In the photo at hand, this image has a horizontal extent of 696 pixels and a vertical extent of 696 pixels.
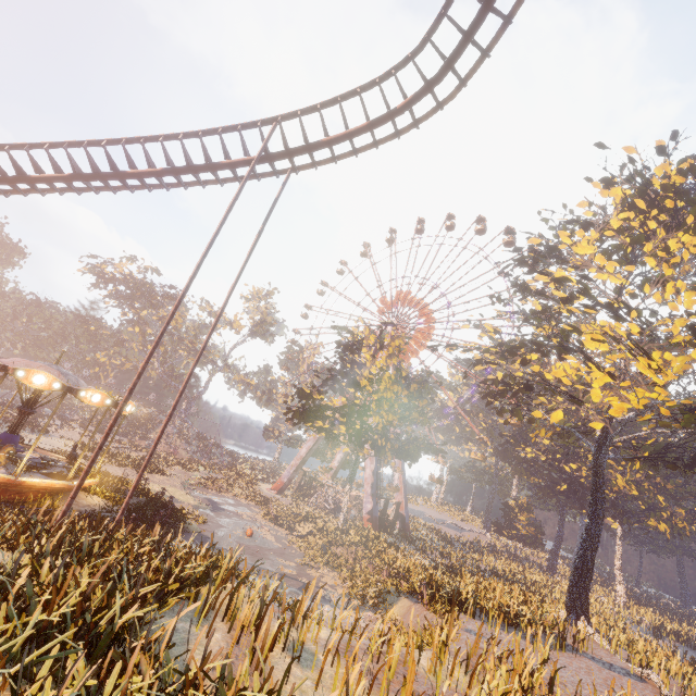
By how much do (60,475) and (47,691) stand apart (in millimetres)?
15133

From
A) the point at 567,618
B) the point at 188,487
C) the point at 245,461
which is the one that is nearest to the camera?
the point at 567,618

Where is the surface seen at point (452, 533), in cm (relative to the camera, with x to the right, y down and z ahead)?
(1730, 3057, 5738)

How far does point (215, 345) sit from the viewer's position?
223 ft

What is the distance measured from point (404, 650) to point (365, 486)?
3059 centimetres

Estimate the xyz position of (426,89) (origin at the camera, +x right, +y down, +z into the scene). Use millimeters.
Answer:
(2958, -9689, 13055)

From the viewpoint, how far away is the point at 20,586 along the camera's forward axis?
5906 millimetres

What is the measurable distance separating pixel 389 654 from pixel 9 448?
1524 cm

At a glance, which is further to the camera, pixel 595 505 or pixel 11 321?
pixel 11 321

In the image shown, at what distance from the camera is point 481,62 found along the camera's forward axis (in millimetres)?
13141

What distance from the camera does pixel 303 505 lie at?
136ft

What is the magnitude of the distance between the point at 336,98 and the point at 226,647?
57.5 ft

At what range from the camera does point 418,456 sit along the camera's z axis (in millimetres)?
29062

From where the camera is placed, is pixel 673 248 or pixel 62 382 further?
pixel 673 248

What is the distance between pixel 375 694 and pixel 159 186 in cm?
2042

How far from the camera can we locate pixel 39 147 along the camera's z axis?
1559cm

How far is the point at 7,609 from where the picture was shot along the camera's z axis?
5500 mm

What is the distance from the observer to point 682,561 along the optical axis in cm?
6019

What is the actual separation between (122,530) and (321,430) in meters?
22.0

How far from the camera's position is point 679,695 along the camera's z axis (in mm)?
14898

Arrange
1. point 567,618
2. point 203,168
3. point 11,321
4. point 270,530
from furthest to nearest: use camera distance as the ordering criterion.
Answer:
1. point 11,321
2. point 270,530
3. point 567,618
4. point 203,168

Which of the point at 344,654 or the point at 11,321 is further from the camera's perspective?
the point at 11,321

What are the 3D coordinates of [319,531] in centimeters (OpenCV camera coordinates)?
(-229, 1455, 2762)
